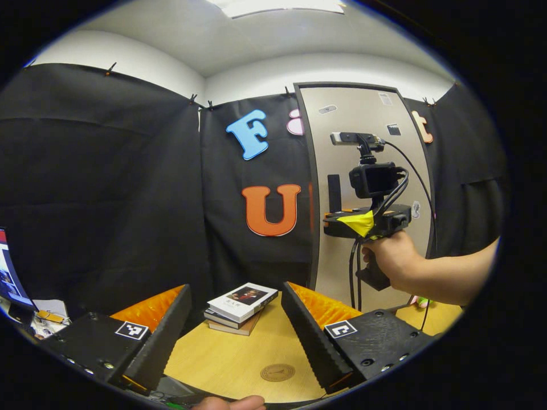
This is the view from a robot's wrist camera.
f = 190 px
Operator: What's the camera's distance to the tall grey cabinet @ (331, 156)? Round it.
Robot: ~45 cm
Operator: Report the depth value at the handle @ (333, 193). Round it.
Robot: ~43 cm
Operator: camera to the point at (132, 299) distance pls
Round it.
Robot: ~56 cm
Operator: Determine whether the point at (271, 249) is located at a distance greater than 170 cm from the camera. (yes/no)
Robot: no
